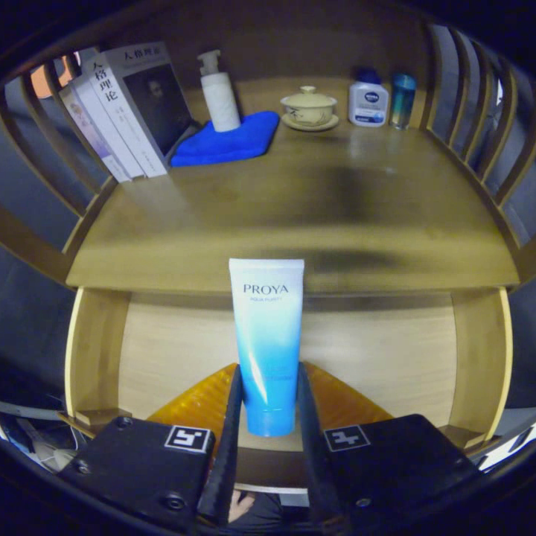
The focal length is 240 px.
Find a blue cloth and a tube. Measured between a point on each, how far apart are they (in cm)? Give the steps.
Blue cloth: pixel (211, 147), depth ≈ 27.2 cm
Tube: pixel (264, 280), depth ≈ 11.2 cm
Offset across the image ≈ 21.1 cm
Depth offset = 27.2 − 11.2 = 16.0 cm
Total distance = √(offset across the image² + depth offset²) = √(21.1² + 16.0²) = 26.5 cm
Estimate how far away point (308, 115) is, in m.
0.262
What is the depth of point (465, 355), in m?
0.203
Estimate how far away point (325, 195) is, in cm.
22.8
